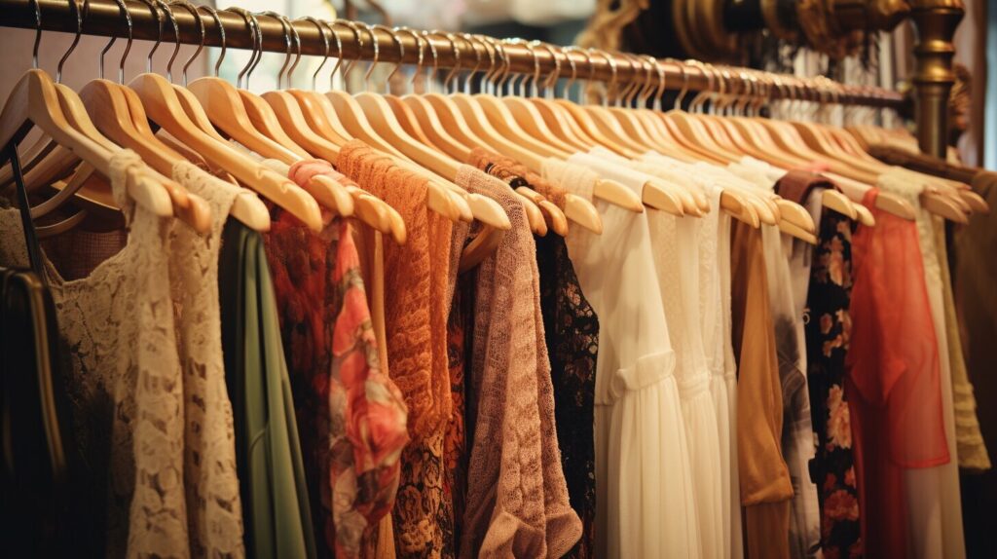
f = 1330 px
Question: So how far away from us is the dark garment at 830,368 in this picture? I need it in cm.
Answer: 200.0

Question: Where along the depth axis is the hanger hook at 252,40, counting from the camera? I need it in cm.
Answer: 185.0

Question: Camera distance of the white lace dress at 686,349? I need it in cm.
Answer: 187.2

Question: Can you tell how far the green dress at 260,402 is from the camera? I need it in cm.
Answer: 151.8

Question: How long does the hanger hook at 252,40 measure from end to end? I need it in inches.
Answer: 4.2

